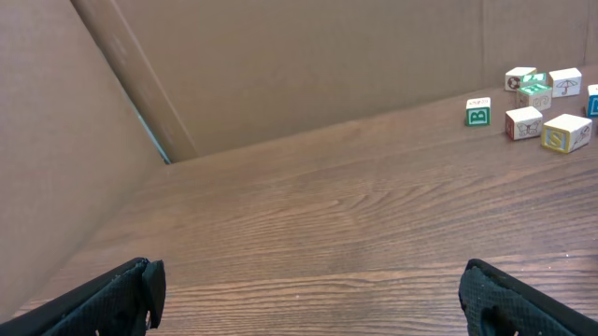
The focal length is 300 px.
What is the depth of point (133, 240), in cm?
49.7
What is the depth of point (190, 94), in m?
0.705
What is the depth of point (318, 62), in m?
0.588
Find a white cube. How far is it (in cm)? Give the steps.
Pixel: (563, 78)
Endpoints: (563, 70), (567, 95)
Apparent span = sqrt((567 - 563)^2 + (95 - 70)^2) = 25 px
Real span ≈ 3.6 cm
Depth = focal length * real span / apparent span = 300 * 3.6 / 25 = 43.2 cm
